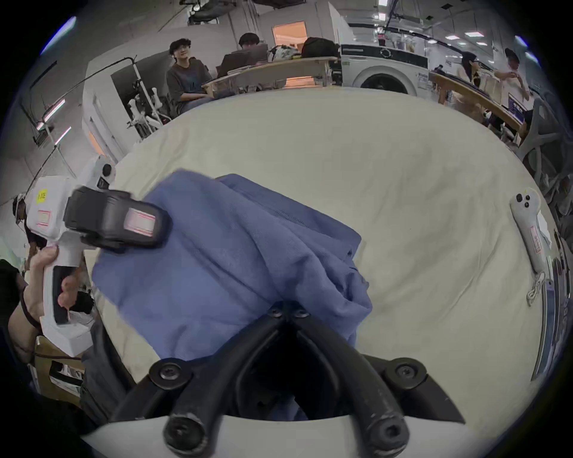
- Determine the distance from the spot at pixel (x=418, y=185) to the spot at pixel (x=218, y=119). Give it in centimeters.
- Close to 56.1 centimeters.
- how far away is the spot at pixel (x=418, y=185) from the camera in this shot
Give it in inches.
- I'd say 5.9 inches.
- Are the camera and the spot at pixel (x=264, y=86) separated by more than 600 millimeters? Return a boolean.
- true
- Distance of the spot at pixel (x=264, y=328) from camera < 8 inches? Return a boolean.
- true
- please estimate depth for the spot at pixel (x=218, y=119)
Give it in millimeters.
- The spot at pixel (x=218, y=119) sits about 444 millimeters away.
